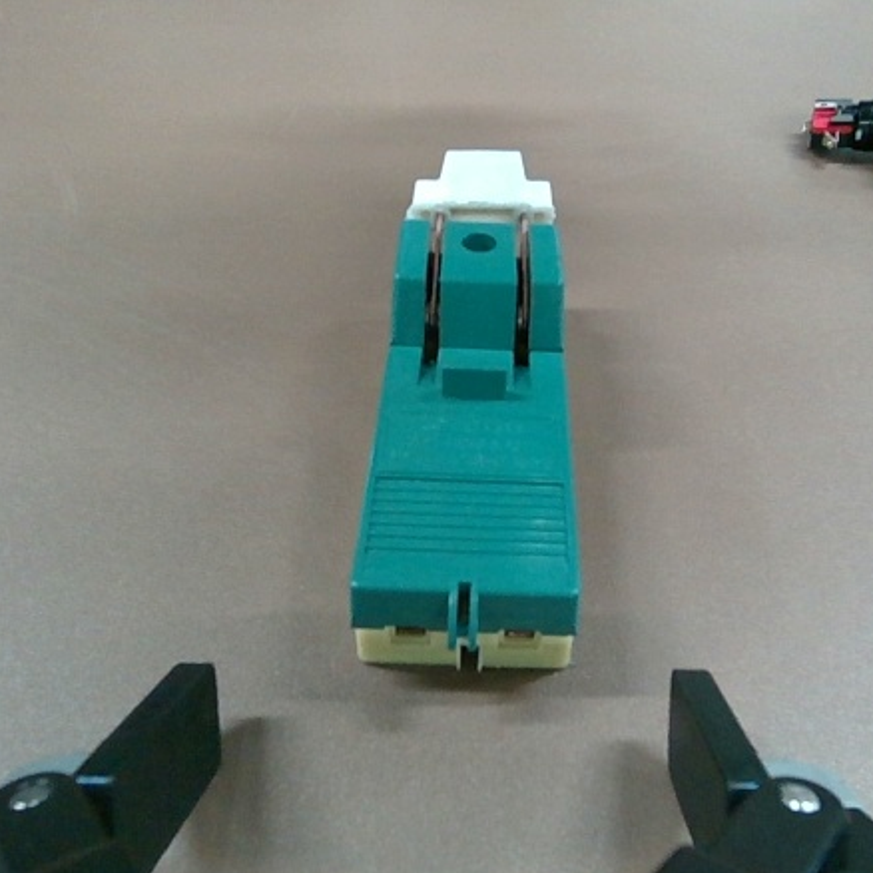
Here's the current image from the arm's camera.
Prompt: Guess how far the switch is from the lens. Report lengths in centimetres. A rough figure will do. Just the number.
Response: 16

Prompt: How wide does the hand have to open to take the switch? Report lengths in centimetres. A rough figure will do. Just the number.
Response: 4

